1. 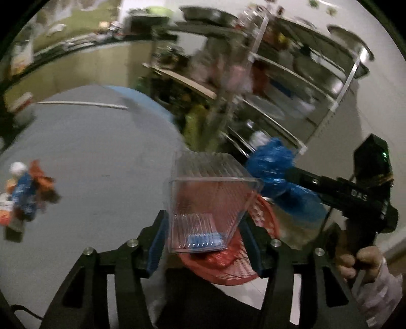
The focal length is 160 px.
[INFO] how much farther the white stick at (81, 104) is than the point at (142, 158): 85 mm
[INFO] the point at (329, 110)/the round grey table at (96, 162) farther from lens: the point at (329, 110)
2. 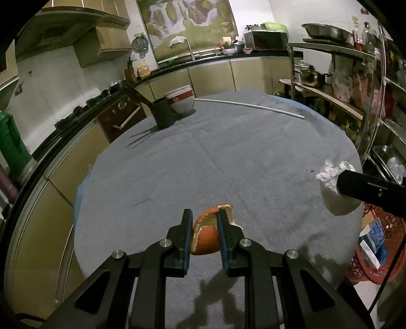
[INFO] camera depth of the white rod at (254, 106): 526 mm
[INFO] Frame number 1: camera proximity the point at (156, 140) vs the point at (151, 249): the point at (151, 249)
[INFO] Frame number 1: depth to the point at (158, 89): 1074 mm
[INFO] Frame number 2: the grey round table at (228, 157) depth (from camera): 348 mm
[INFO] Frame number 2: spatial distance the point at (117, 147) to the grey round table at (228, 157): 455 mm
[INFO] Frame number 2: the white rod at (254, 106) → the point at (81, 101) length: 1524 mm
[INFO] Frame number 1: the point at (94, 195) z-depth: 216 mm
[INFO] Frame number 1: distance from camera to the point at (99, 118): 343 mm
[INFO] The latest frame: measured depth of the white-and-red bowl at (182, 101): 535 mm
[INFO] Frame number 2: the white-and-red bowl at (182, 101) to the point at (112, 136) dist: 503 mm
